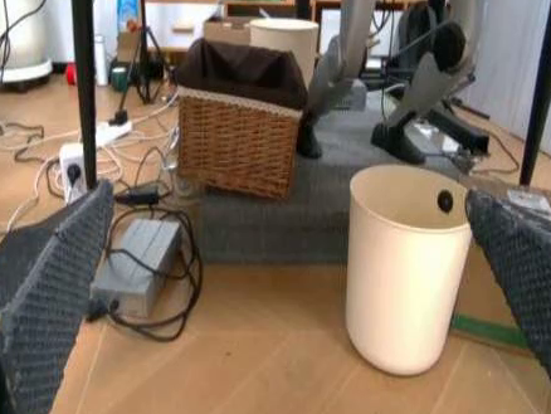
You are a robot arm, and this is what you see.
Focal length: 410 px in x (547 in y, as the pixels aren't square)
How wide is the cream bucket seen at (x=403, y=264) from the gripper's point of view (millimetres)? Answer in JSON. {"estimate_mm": 198}
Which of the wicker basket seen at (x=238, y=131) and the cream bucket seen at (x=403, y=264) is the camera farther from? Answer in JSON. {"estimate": "wicker basket"}
